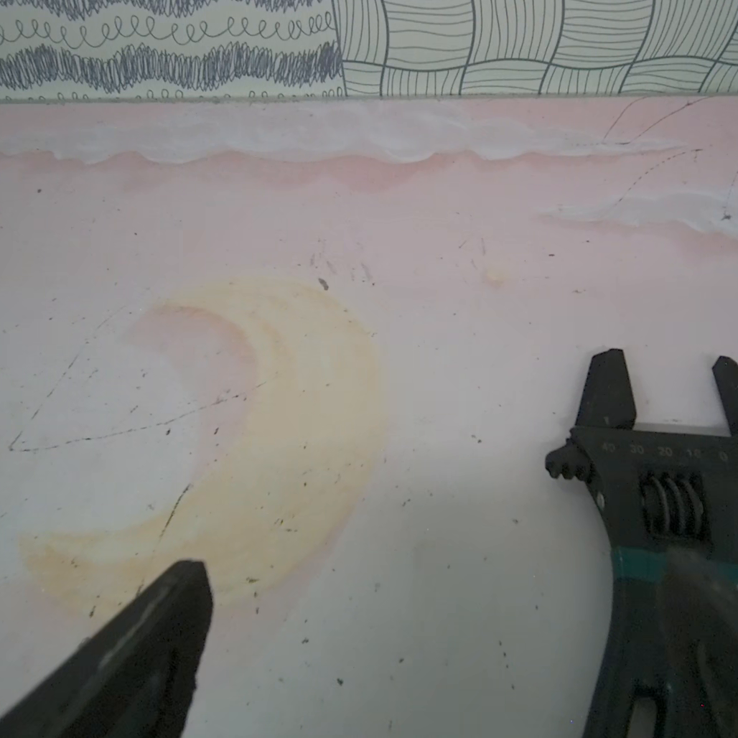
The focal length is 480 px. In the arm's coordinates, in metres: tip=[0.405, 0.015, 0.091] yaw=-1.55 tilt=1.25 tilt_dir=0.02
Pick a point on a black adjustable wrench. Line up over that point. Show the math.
Black adjustable wrench: pixel (688, 459)
Where the gripper would land: (432, 670)
Gap right in the picture ≈ 0.092 m
Gap up in the picture ≈ 0.056 m
Picture right, in the arm's axes = (cos(yaw), sin(yaw)) = (cos(-1.55), sin(-1.55)) = (0.021, -1.000)
Picture up, in the arm's axes = (-sin(yaw), cos(yaw)) = (1.000, 0.021)
Move = gap right × picture right + gap up × picture up = 0.092 × (0.021, -1.000) + 0.056 × (1.000, 0.021) = (0.058, -0.091) m
Goal = tip + move = (0.405, 0.015) + (0.058, -0.091) = (0.463, -0.076) m
Length of the move = √(0.058² + (-0.091)²) = 0.108 m
Lined up to begin with (within 0.02 m)? 0.108 ≥ 0.02, so no
